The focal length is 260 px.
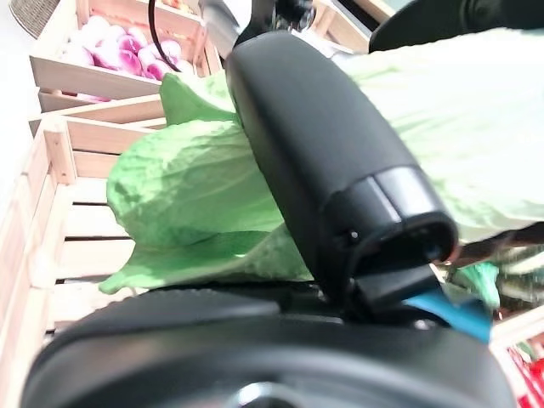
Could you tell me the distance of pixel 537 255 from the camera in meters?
0.252

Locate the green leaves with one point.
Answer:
(195, 195)

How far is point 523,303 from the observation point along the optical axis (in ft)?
0.901
